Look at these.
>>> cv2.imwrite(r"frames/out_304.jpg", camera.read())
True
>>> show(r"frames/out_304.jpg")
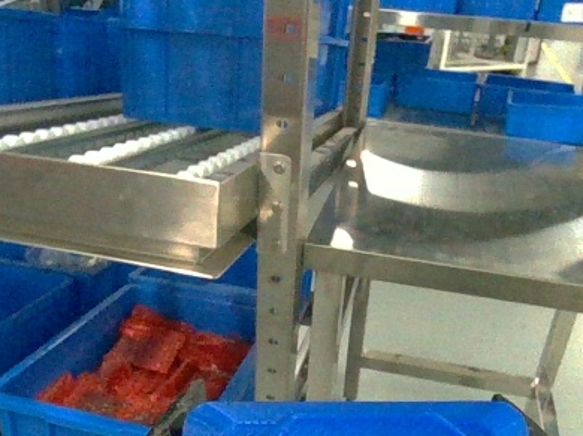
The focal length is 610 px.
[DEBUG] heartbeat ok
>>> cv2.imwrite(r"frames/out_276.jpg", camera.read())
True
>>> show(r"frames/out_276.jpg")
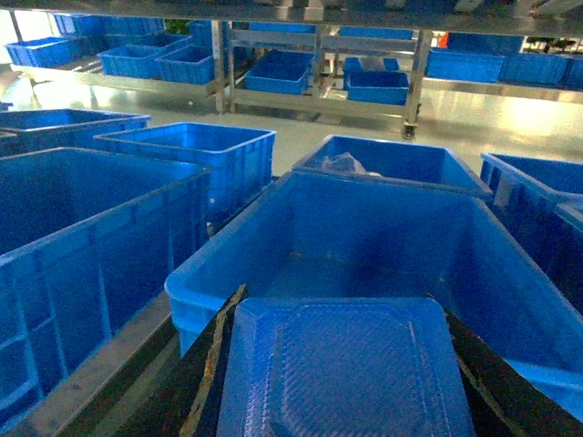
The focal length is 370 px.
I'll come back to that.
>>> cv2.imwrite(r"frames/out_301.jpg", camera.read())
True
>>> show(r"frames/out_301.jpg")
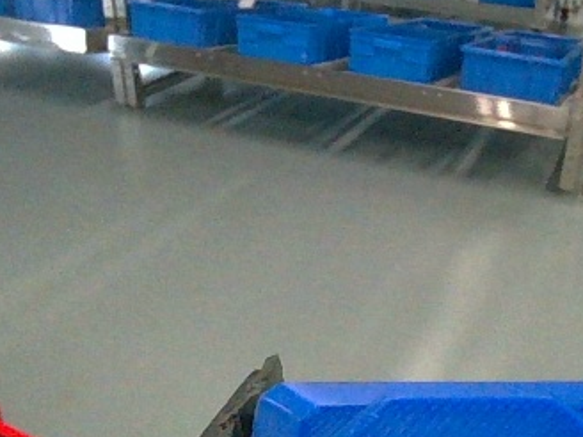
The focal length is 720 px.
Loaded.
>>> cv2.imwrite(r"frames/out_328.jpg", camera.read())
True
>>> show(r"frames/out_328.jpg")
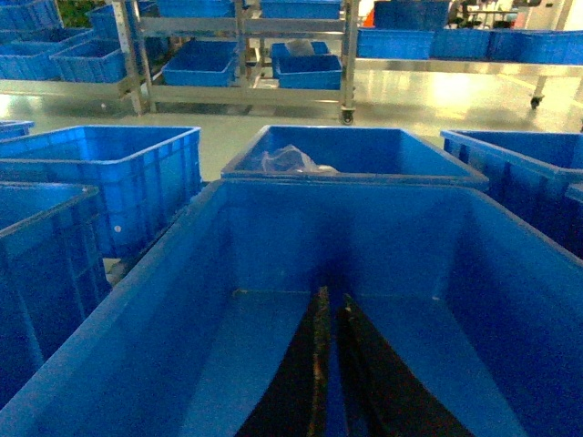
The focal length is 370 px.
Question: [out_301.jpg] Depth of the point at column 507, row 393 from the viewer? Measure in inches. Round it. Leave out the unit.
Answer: 3

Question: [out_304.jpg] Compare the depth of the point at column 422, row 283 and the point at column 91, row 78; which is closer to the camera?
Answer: point at column 422, row 283

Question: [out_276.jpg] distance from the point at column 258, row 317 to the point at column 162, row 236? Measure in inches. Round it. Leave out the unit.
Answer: 19

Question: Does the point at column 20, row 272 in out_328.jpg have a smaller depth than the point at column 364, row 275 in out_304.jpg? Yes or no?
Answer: yes

